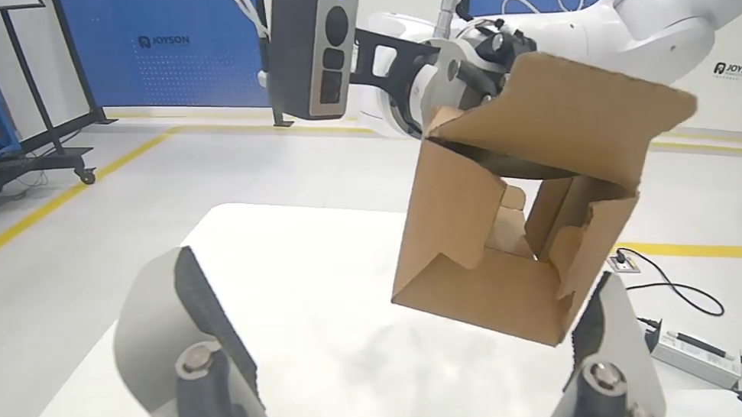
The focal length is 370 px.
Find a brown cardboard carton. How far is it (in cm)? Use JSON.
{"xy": [565, 124], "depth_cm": 9.7}
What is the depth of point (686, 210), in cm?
205.8
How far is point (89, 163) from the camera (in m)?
2.300
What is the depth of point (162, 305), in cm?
8.2
